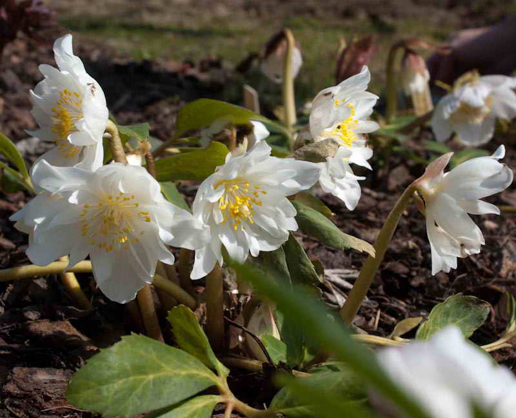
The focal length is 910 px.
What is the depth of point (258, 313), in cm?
43.7
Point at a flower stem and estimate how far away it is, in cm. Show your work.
Pixel: (374, 260)
Edges: (344, 321), (413, 183)
Span in pixels = √((413 - 344)² + (321 - 183)²) = 154 px
True span ≈ 7.1 cm
Depth = focal length × true span / span in pixels = 910 × 7.1 / 154 = 42.0 cm
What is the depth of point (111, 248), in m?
0.40
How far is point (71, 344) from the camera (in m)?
0.46
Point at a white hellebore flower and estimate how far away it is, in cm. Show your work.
Pixel: (107, 224)
Edges: (24, 206), (204, 245)
Span in pixels = √((204 - 24)² + (245 - 206)²) = 184 px
True span ≈ 7.9 cm
Depth = focal length × true span / span in pixels = 910 × 7.9 / 184 = 39.1 cm
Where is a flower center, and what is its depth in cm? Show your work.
Pixel: (113, 222)
Edges: (82, 231), (147, 211)
Span in pixels = √((147 - 82)² + (231 - 211)²) = 68 px
True span ≈ 3.0 cm
Depth = focal length × true span / span in pixels = 910 × 3.0 / 68 = 40.1 cm
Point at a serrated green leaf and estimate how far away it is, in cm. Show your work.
Pixel: (214, 113)
Edges: (178, 115), (282, 127)
Span in pixels = √((282 - 178)² + (127 - 115)²) = 105 px
True span ≈ 5.3 cm
Depth = focal length × true span / span in pixels = 910 × 5.3 / 105 = 45.9 cm
